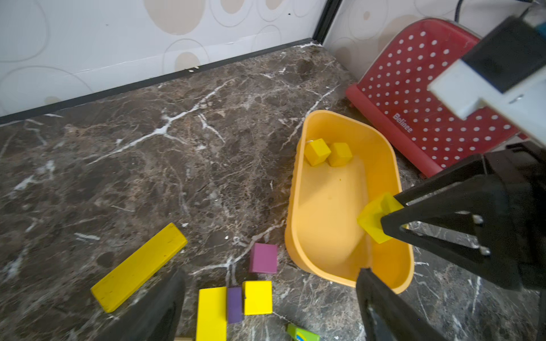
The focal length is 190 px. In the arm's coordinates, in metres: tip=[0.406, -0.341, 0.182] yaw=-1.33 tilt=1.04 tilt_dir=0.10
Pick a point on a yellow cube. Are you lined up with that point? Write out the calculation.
Yellow cube: pixel (258, 297)
Going straight down, the gripper lands at: (240, 288)
Offset right in the image: about 0.021 m
Offset up in the image: about -0.007 m
Image right, in the arm's axes = (cos(yaw), sin(yaw)) = (cos(-1.33), sin(-1.33)) = (0.238, -0.971)
Image up, in the arm's axes = (-sin(yaw), cos(yaw)) = (0.971, 0.238)
Move = offset right * image right + offset up * image up = 0.021 * (0.238, -0.971) + (-0.007) * (0.971, 0.238) = (-0.002, -0.022) m
Goal = tip + move = (0.406, -0.341) + (-0.002, -0.022) = (0.404, -0.363) m
Length of the move = sqrt((-0.002)^2 + (-0.022)^2) = 0.022 m
Lined up (within 0.02 m)? 0.022 >= 0.02, so no
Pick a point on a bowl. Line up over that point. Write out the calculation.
Bowl: pixel (295, 207)
Going straight down, the gripper lands at: (240, 288)
Offset right in the image: about 0.055 m
Offset up in the image: about 0.078 m
Image right, in the arm's axes = (cos(yaw), sin(yaw)) = (cos(-1.33), sin(-1.33)) = (0.238, -0.971)
Image up, in the arm's axes = (-sin(yaw), cos(yaw)) = (0.971, 0.238)
Move = offset right * image right + offset up * image up = 0.055 * (0.238, -0.971) + 0.078 * (0.971, 0.238) = (0.089, -0.035) m
Goal = tip + move = (0.406, -0.341) + (0.089, -0.035) = (0.495, -0.376) m
Length of the move = sqrt(0.089^2 + (-0.035)^2) = 0.096 m
Already lined up (within 0.02 m)? 0.096 >= 0.02, so no
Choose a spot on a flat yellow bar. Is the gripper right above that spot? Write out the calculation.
Flat yellow bar: pixel (138, 266)
Going straight down, the gripper lands at: (240, 288)
Offset right in the image: about -0.110 m
Offset up in the image: about 0.019 m
Image right, in the arm's axes = (cos(yaw), sin(yaw)) = (cos(-1.33), sin(-1.33)) = (0.238, -0.971)
Image up, in the arm's axes = (-sin(yaw), cos(yaw)) = (0.971, 0.238)
Move = offset right * image right + offset up * image up = -0.110 * (0.238, -0.971) + 0.019 * (0.971, 0.238) = (-0.008, 0.111) m
Goal = tip + move = (0.406, -0.341) + (-0.008, 0.111) = (0.398, -0.230) m
Length of the move = sqrt((-0.008)^2 + 0.111^2) = 0.111 m
Lined up (within 0.02 m)? 0.111 >= 0.02, so no
